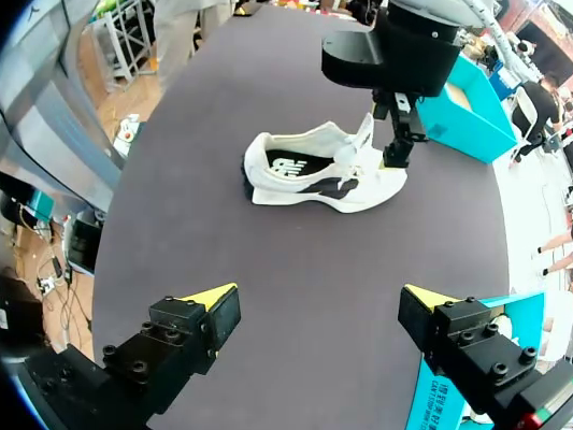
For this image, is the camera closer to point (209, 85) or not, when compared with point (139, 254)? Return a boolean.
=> False
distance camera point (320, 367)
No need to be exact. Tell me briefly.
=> Looking through the camera, point (320, 367) is about 0.31 m away.
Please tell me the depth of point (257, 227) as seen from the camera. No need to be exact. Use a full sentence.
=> The estimated depth of point (257, 227) from the camera is 0.37 m.
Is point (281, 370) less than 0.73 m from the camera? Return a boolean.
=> True
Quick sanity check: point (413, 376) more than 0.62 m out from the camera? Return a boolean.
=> False
